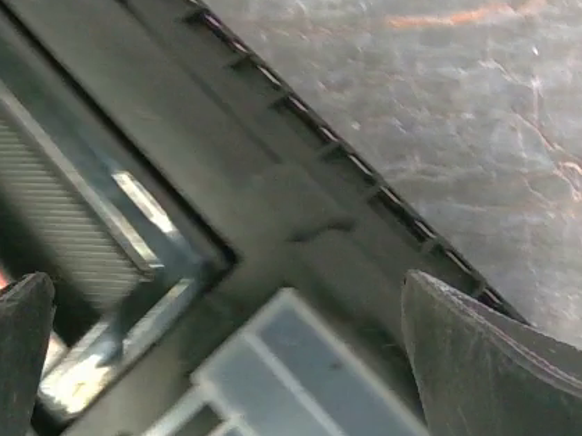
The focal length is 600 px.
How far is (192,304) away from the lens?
0.16m

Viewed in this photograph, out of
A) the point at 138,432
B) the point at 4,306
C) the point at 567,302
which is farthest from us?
the point at 567,302

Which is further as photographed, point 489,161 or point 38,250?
point 489,161

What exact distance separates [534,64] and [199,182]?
0.25 meters

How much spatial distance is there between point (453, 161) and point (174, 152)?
0.22 metres

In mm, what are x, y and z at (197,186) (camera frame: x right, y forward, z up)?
(-27, 170, 9)

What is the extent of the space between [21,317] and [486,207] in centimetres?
28.1

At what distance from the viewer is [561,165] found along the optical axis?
344mm

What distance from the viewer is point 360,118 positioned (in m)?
0.36

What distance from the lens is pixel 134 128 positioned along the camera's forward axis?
172 millimetres

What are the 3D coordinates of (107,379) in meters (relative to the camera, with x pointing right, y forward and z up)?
(-0.052, 0.165, -0.046)

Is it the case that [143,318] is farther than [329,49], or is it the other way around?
[329,49]

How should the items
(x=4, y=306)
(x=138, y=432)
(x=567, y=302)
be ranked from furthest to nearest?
(x=567, y=302) > (x=138, y=432) > (x=4, y=306)

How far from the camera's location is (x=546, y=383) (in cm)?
8.5

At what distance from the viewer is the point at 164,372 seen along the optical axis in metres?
0.16

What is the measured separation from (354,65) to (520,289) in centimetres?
15.8

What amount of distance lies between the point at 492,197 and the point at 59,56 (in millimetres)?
254

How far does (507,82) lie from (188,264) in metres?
0.25

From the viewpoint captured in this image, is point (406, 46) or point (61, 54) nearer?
point (61, 54)

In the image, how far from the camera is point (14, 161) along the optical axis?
0.564ft

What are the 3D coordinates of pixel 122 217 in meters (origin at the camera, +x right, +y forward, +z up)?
(-0.048, 0.167, 0.000)

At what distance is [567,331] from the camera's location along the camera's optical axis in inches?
13.37

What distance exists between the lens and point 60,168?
0.557 feet
